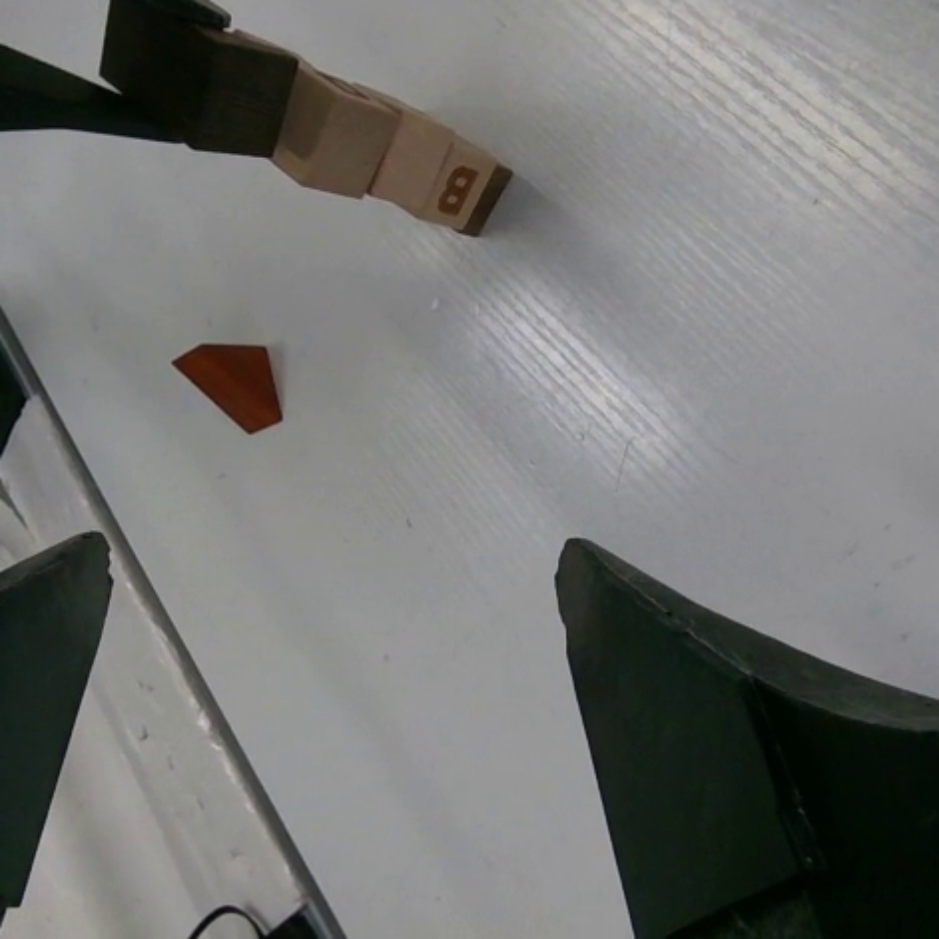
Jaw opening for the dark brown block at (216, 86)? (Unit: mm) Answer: 29
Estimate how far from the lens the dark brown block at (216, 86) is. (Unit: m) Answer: 0.214
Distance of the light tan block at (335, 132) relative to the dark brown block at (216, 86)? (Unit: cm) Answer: 4.2
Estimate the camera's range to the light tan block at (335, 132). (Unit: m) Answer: 0.241
